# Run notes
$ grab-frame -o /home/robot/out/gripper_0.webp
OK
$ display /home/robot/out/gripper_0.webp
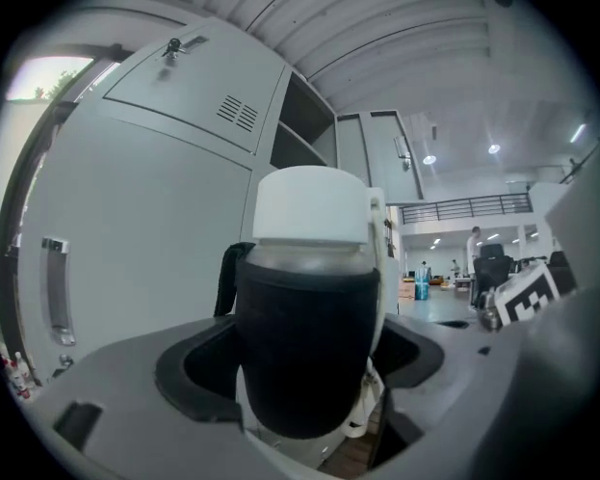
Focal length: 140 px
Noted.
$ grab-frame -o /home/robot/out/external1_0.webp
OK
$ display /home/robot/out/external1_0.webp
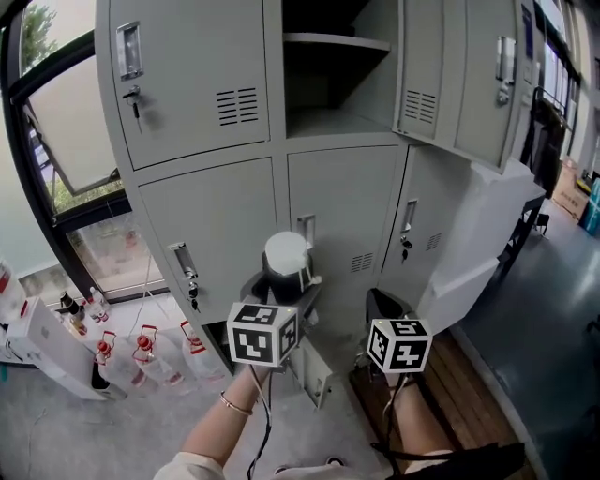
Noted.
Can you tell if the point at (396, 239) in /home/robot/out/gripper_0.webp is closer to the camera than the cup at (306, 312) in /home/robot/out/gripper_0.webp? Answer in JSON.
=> {"estimate": false}
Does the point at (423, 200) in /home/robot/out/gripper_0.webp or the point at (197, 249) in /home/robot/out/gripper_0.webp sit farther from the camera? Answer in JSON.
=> {"estimate": "point at (423, 200) in /home/robot/out/gripper_0.webp"}
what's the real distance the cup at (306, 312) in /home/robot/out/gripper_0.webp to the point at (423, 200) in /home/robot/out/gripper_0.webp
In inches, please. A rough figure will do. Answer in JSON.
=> {"estimate_in": 18}
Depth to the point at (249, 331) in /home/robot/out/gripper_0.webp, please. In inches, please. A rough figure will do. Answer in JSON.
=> {"estimate_in": 3}
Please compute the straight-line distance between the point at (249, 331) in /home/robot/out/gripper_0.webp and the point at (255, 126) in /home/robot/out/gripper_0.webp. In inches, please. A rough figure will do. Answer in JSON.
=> {"estimate_in": 12}
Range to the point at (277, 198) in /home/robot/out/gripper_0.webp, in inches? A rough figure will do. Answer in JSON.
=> {"estimate_in": 4}
